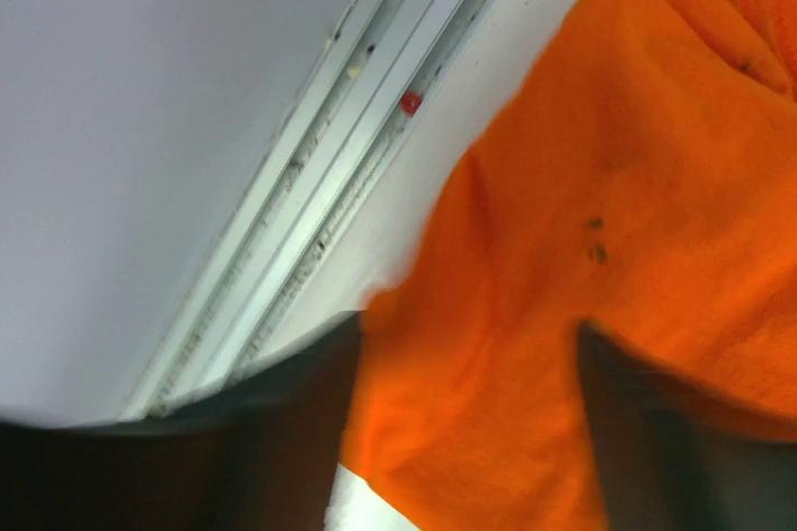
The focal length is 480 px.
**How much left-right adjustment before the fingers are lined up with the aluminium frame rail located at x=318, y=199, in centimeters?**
5.7 centimeters to the left

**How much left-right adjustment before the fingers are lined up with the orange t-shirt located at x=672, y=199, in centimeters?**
6.9 centimeters to the right

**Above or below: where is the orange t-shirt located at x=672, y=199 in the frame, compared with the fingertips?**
above

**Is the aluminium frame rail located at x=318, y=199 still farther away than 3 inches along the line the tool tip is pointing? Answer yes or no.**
no

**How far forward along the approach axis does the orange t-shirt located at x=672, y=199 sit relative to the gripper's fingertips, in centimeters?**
3.6 centimeters

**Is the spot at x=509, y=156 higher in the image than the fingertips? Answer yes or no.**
yes

